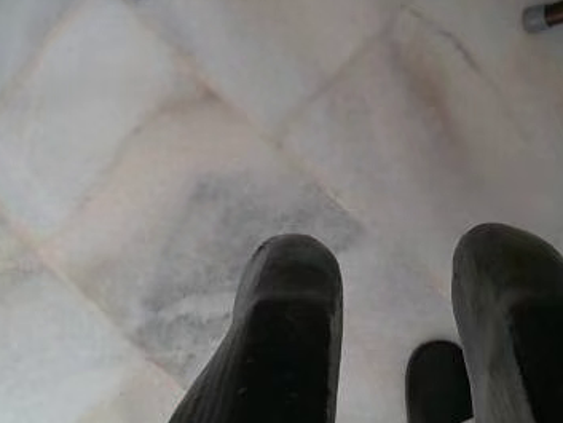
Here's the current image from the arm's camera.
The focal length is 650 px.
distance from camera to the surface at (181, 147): 694 millimeters.
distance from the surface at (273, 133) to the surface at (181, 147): 98 millimeters.
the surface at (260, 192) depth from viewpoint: 675 millimeters.
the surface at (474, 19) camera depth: 662 millimeters.
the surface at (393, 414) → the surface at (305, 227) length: 206 millimeters.
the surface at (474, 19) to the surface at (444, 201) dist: 193 millimeters.
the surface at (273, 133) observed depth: 680 millimeters.
